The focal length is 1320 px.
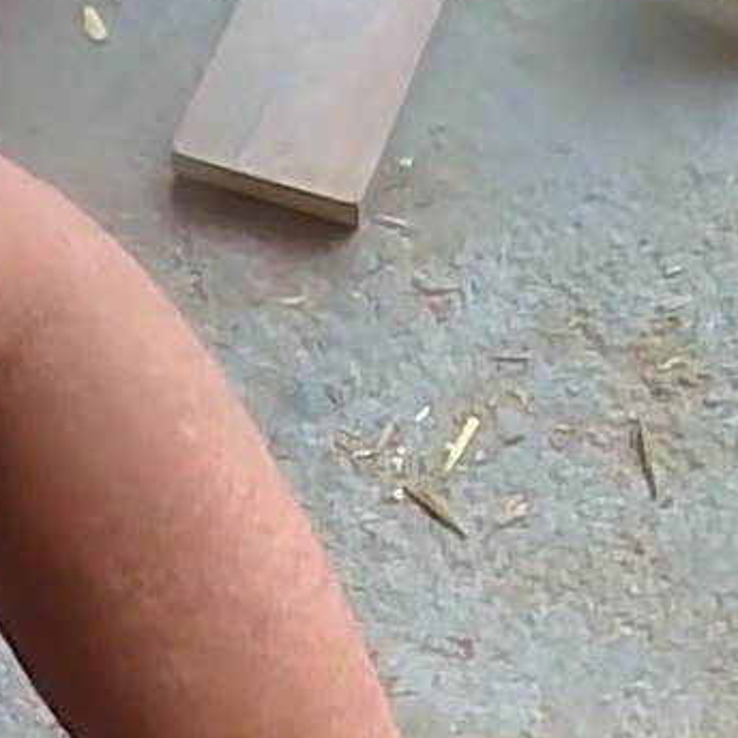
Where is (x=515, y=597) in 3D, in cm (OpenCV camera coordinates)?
(5.2, 8.2, 48.2)

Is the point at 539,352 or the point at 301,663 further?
the point at 539,352

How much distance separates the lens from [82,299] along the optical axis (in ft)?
0.756

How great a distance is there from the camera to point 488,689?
46.9 centimetres

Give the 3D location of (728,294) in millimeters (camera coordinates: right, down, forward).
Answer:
(142, -29, 538)

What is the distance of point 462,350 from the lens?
52.3cm

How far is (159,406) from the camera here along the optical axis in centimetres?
23.9

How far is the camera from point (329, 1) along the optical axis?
0.577 meters

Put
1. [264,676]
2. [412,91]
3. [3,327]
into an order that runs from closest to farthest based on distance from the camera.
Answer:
[3,327] → [264,676] → [412,91]

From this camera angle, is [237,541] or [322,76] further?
[322,76]

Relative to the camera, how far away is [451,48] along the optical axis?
1.949 ft

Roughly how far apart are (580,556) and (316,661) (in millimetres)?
253

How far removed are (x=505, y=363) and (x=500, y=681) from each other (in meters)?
0.123

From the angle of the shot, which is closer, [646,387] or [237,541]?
[237,541]

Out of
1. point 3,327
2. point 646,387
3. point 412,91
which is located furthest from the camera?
point 412,91

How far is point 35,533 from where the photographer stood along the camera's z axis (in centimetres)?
23.7

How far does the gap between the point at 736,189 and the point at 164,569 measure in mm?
386

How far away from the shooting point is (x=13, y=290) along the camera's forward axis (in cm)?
22.3

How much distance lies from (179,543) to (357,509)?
25.9cm

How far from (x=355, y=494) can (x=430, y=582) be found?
4.3 cm

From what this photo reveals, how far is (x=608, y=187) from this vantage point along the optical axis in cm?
55.1

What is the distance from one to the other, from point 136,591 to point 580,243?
343mm

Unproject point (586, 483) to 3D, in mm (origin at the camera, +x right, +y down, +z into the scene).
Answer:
(81, 43, 501)
